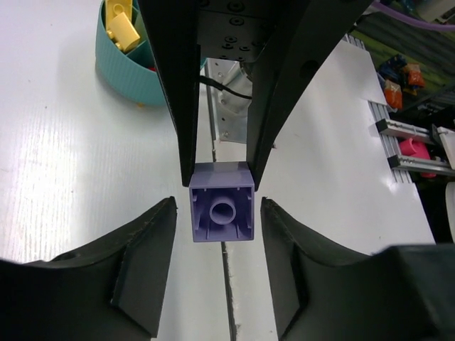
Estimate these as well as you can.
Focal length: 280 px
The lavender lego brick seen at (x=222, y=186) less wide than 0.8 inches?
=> no
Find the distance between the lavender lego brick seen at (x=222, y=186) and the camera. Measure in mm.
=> roughly 137 millimeters
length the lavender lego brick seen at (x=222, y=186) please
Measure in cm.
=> roughly 4.5 centimeters
